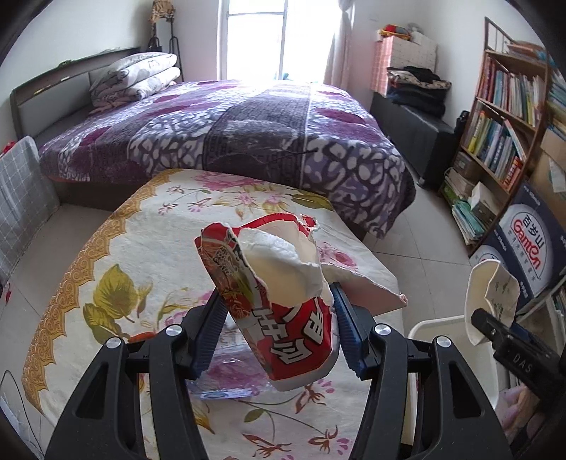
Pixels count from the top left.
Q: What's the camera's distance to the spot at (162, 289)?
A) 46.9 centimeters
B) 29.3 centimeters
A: B
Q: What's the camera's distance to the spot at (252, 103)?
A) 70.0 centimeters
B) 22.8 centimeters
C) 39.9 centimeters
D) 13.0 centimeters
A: A
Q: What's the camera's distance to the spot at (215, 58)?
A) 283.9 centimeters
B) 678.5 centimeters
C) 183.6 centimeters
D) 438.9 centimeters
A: C
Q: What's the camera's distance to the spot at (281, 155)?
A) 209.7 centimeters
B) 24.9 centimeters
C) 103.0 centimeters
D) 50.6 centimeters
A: D
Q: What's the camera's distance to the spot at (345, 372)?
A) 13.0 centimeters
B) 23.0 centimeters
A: B
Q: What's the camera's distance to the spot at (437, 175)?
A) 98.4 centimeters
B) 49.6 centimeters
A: A
